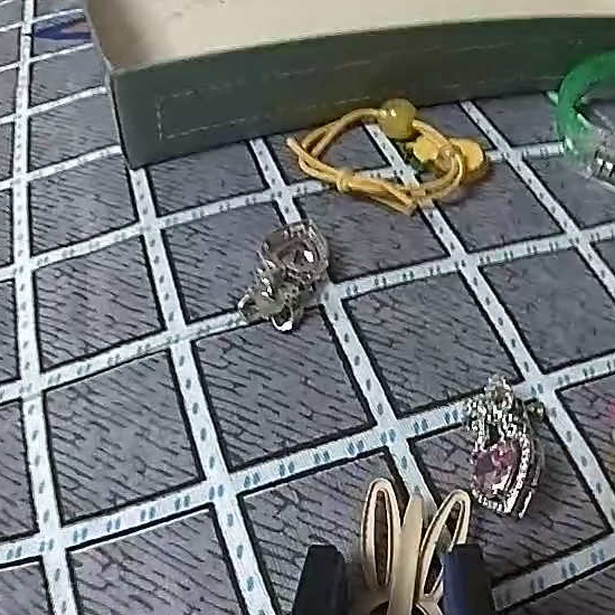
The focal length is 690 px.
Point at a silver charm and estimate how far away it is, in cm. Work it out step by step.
Position in the image: (289, 273)
Endpoints: (257, 265), (321, 290)
Size in pixels = sqrt((321 - 257)**2 + (290 - 265)**2) = 69 px
True size ~ 1.8 cm
Depth = focal length * true size / size in pixels = 690 * 1.8 / 69 = 18.0 cm
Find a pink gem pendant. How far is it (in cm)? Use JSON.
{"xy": [505, 456], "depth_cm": 14.9}
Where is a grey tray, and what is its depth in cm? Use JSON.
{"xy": [434, 56], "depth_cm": 21.0}
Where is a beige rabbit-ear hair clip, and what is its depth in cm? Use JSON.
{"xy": [399, 606], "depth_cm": 12.5}
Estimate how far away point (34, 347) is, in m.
0.158
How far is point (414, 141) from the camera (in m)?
0.218
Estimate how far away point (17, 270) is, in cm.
17.2
